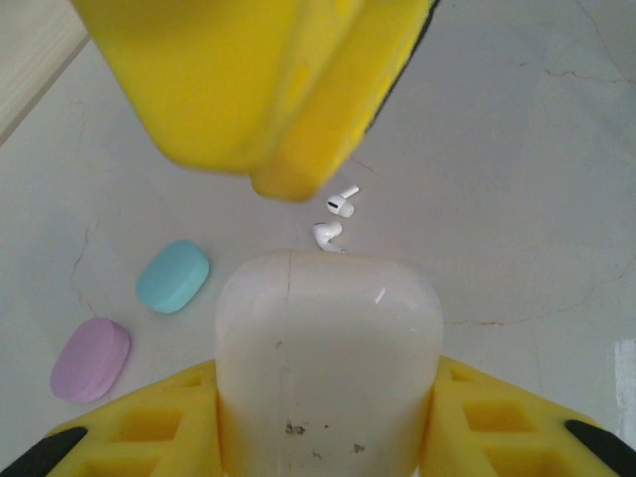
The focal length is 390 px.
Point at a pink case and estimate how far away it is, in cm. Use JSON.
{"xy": [90, 358], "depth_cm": 27.5}
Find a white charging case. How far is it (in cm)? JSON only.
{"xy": [328, 339], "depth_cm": 6.6}
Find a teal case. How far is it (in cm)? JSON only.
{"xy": [173, 275], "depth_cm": 29.5}
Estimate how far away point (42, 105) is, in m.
0.519
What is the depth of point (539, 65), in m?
0.348
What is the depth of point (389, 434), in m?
0.070
